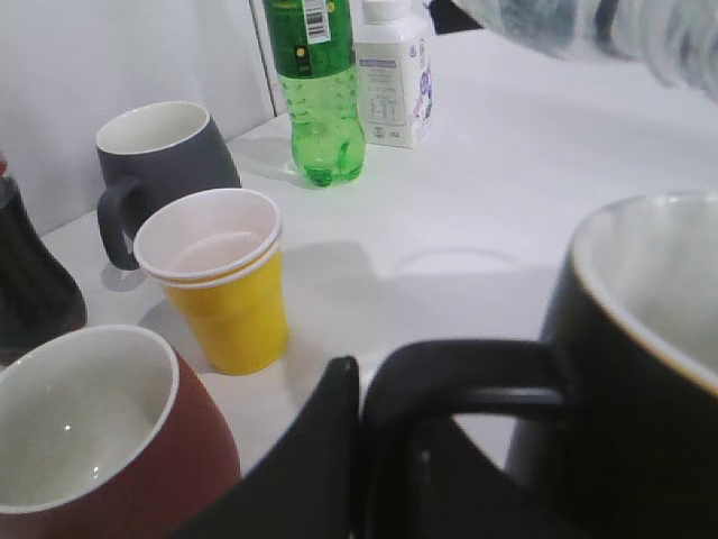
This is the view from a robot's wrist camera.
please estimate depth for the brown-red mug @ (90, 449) Depth: 24.6 centimetres.
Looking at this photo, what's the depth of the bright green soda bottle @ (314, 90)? That's 42.8 centimetres.
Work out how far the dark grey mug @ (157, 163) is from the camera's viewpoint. I'd say 36.1 centimetres.
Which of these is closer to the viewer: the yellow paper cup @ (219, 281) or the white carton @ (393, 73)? That would be the yellow paper cup.
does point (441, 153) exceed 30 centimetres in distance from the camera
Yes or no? yes
